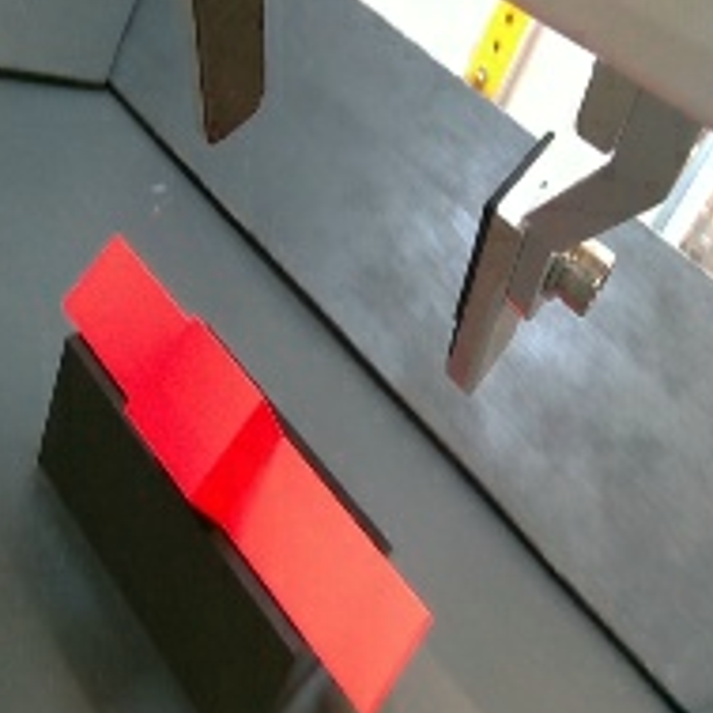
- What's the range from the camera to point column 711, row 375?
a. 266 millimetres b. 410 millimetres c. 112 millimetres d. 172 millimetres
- b
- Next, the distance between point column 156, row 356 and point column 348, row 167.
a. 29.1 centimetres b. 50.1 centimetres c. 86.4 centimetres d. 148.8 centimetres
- a
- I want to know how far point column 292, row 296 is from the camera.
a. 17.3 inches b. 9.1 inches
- a
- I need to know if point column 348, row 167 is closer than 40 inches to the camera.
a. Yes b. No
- a
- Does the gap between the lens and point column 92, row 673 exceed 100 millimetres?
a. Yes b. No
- a
